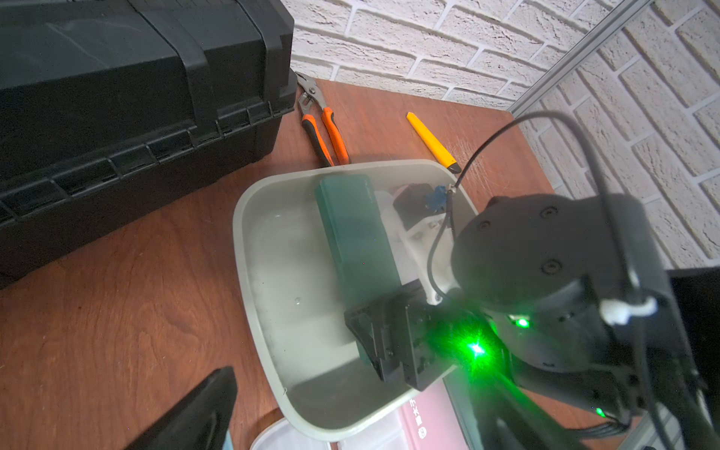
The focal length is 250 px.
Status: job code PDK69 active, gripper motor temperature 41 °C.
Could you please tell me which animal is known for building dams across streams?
The beaver is known for building dams across streams.
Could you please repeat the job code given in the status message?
The job code is PDK69.
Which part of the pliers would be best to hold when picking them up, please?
The orange-and-black handles.
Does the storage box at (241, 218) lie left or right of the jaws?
left
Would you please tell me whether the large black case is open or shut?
It is shut.
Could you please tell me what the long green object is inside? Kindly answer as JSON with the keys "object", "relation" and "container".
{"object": "long green object", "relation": "in", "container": "pale grey bin"}
